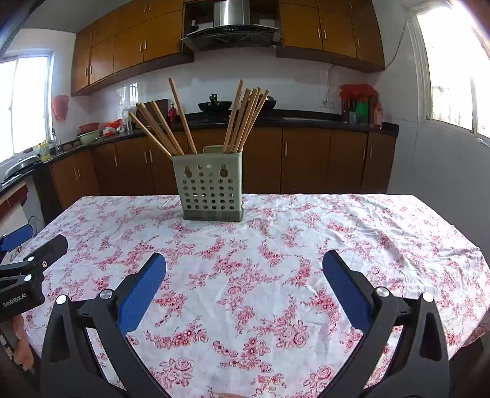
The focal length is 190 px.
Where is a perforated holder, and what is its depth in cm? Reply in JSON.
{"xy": [208, 178], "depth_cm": 34.6}
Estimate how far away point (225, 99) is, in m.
1.77
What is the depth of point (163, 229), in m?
0.36
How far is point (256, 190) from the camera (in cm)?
159.8
